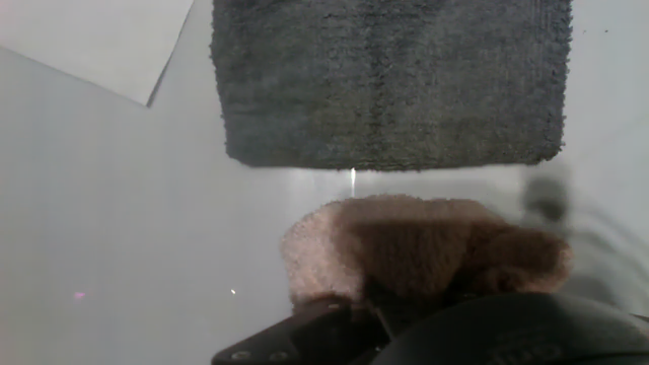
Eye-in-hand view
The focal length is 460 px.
Q: The surface at (x=557, y=148) is it farther from camera than the surface at (x=199, y=88)?
A: no
Q: Tell me if the surface at (x=250, y=258) is farther away than the surface at (x=288, y=62).
A: yes
Q: Give me the range from the camera to the surface at (x=132, y=74).
A: about 29.5 centimeters
Q: Could you work out the distance between the surface at (x=250, y=258) and the surface at (x=199, y=88)?
A: about 11.4 centimeters
